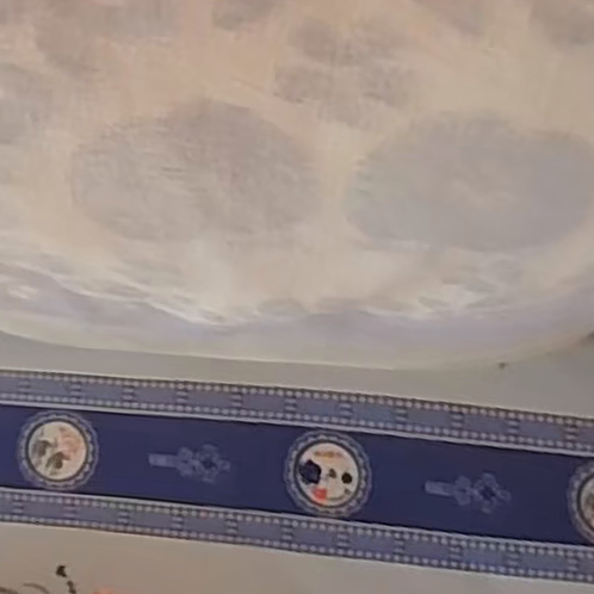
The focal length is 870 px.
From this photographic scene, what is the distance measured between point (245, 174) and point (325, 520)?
0.484m

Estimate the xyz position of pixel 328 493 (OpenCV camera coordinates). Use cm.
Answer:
(3.1, 19.8, 87.2)

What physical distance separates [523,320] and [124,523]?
0.445m

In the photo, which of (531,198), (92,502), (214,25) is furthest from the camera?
(92,502)

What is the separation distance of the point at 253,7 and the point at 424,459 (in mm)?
566

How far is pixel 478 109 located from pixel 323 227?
0.384 feet

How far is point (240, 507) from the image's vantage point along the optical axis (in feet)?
2.854

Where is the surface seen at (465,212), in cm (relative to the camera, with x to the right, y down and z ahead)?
(9.4, -4.7, 51.5)

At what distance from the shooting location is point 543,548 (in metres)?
0.876

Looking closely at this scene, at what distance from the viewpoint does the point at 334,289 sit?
588 mm

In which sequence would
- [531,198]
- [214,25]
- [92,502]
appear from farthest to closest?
[92,502] → [531,198] → [214,25]

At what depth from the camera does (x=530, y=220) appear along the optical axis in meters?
0.524

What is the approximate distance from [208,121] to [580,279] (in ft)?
0.990

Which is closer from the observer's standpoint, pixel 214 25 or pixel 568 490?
pixel 214 25

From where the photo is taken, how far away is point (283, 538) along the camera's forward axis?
867 millimetres

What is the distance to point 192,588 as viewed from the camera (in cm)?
86.6

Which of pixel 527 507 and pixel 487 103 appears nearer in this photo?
pixel 487 103

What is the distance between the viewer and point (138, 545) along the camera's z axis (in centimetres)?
86.8

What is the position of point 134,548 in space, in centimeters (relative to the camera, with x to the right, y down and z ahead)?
(-16.8, 26.0, 86.8)

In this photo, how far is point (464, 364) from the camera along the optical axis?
0.879 m

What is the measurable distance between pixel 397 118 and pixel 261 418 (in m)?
0.481

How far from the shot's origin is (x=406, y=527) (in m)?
0.871
